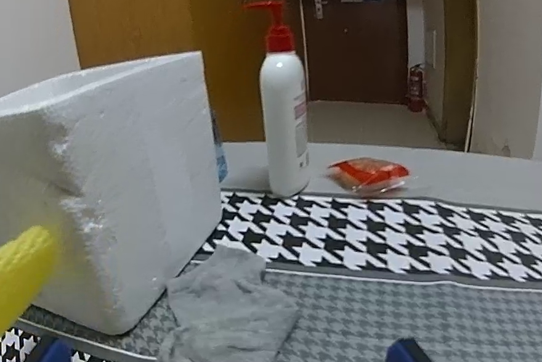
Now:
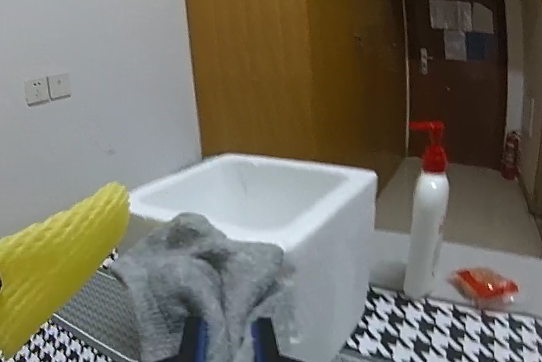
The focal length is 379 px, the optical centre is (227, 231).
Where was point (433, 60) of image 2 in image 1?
[328, 4]
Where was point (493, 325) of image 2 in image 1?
[383, 212]
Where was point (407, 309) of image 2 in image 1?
[276, 207]
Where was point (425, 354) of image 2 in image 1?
[298, 248]
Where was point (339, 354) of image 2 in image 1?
[192, 261]
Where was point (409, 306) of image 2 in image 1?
[279, 204]
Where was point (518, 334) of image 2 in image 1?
[415, 218]
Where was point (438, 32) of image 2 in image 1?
out of view
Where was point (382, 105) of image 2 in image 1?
hidden
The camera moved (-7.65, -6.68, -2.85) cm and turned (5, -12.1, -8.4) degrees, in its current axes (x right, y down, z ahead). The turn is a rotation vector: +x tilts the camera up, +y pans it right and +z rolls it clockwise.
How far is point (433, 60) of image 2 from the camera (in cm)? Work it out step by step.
Match in image 1: (328, 4)
Lens distortion: too large to triangulate
Estimated depth ≈ 298.2 cm
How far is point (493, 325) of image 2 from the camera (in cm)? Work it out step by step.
Match in image 1: (383, 212)
Lens distortion: too large to triangulate
Estimated depth ≈ 33.0 cm
